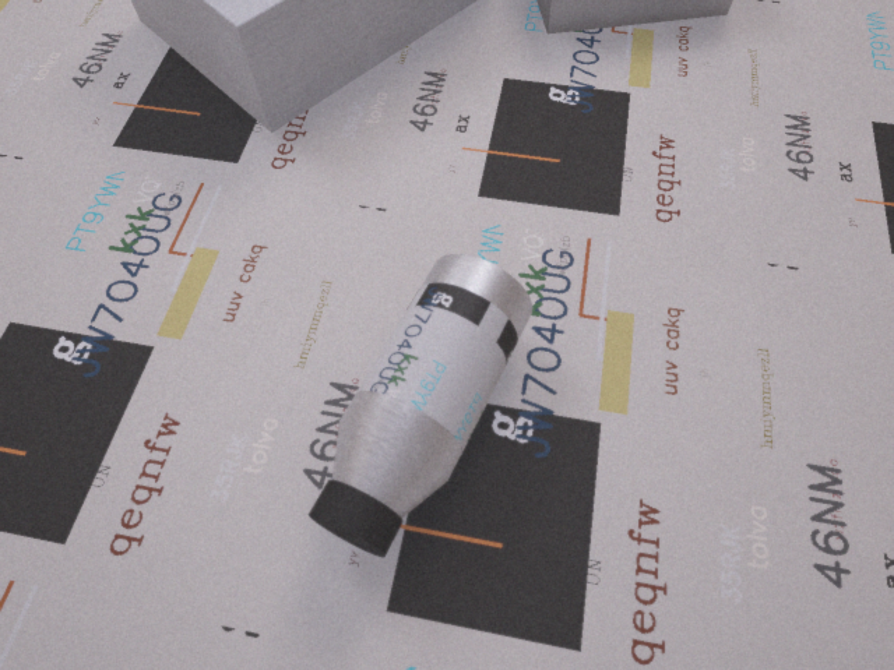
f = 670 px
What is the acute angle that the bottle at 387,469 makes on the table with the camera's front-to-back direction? 28 deg.
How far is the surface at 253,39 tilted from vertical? 0 deg.
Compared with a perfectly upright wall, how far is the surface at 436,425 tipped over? 54 deg.
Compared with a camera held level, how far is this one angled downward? 61 deg.
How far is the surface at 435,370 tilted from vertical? 78 deg.
